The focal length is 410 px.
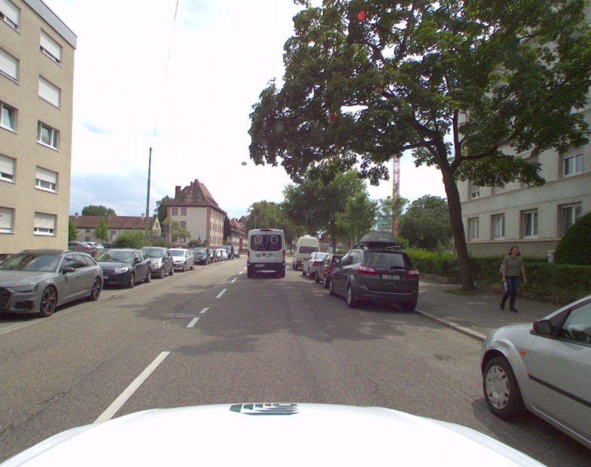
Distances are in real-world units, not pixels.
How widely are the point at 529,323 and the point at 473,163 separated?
18855 mm

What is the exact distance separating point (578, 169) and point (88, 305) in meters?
23.3

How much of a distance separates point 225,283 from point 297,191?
2690 cm

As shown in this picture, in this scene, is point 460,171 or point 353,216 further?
point 353,216

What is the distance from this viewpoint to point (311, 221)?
146ft

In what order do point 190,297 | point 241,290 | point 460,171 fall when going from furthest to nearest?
point 460,171, point 241,290, point 190,297

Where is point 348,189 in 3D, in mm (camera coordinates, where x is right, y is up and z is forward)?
(5072, 4297, 42442)

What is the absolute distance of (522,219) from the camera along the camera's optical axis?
26.2 m

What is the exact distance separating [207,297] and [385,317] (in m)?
5.69

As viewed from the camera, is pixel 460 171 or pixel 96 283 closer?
pixel 96 283

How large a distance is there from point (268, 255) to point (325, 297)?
7354 millimetres

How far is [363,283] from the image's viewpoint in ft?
35.7

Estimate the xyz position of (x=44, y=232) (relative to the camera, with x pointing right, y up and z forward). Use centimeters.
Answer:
(-1629, 8, 2532)

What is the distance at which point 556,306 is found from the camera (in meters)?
3.65

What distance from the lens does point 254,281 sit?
761 inches

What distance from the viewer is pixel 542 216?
79.9 feet

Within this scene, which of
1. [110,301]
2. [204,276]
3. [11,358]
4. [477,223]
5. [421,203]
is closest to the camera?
[11,358]

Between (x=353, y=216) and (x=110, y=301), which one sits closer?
(x=110, y=301)

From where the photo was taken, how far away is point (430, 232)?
5659 centimetres

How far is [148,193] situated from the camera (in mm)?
36435

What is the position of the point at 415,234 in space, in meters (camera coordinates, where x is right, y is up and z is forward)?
(16.00, -0.21, 58.45)

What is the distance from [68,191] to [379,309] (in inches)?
968

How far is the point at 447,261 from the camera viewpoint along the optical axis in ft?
64.5
